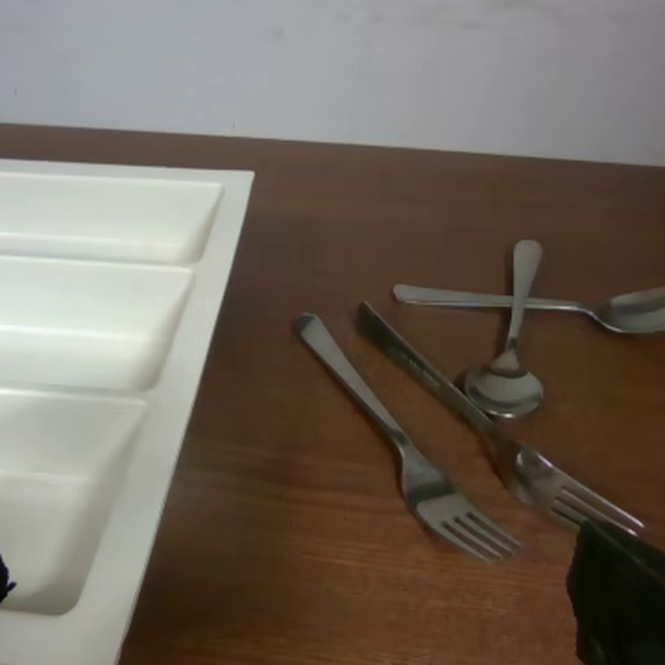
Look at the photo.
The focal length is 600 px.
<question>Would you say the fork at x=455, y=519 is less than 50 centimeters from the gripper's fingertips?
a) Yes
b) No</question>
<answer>a) Yes</answer>
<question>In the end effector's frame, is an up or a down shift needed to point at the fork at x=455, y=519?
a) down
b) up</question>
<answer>a) down</answer>
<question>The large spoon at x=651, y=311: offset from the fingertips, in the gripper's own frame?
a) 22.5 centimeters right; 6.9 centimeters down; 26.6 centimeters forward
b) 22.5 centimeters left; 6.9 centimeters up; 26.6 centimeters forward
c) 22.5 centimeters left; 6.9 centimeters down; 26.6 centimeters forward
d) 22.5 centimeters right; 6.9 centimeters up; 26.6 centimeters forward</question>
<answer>a) 22.5 centimeters right; 6.9 centimeters down; 26.6 centimeters forward</answer>
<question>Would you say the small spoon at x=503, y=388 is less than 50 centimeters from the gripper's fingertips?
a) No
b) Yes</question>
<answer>b) Yes</answer>
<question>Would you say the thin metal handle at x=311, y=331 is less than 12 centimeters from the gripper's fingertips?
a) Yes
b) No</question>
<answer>b) No</answer>
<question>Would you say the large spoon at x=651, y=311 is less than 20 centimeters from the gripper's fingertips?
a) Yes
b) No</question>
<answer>b) No</answer>
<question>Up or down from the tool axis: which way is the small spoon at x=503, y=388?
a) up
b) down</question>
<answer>b) down</answer>
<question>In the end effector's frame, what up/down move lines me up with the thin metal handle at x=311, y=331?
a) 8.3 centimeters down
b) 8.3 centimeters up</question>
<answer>a) 8.3 centimeters down</answer>
